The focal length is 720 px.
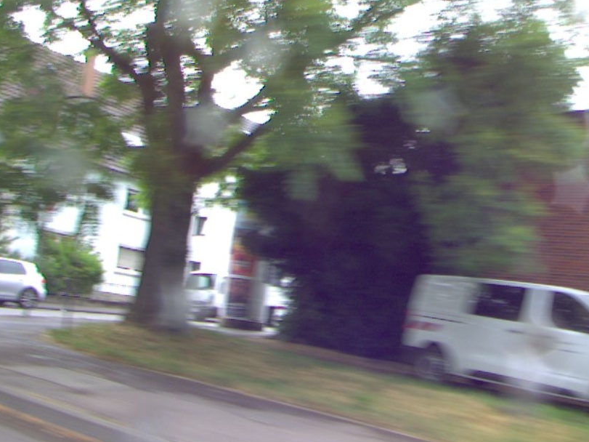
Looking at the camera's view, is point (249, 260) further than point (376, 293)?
Yes

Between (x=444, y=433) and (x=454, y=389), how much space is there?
4015mm

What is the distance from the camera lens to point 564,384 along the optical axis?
33.1 ft

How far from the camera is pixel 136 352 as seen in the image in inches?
495

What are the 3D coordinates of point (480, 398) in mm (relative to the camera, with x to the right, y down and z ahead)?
(2848, 2602, 10556)

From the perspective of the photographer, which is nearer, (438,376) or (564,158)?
(564,158)

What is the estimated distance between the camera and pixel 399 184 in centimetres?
1561

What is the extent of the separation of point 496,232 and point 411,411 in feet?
9.53

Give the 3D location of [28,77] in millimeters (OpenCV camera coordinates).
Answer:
(-4258, -2204, 12879)

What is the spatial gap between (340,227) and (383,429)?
8.25m

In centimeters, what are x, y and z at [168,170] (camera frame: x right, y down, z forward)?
(-210, -80, 1288)

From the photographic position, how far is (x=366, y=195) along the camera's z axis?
1533 centimetres

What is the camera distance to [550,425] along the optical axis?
8.73 metres

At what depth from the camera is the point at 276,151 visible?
7.74m

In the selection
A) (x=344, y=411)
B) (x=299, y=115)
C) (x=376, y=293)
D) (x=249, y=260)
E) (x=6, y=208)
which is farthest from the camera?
(x=249, y=260)

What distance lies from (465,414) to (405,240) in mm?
6819

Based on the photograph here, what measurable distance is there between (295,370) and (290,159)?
507cm

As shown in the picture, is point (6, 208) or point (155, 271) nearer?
point (6, 208)

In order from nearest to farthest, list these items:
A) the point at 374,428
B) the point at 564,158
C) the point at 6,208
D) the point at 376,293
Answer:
the point at 374,428
the point at 564,158
the point at 6,208
the point at 376,293

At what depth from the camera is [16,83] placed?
1519cm

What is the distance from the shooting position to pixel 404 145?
50.6ft

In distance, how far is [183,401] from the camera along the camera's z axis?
28.4ft

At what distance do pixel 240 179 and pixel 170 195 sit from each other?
5.12m
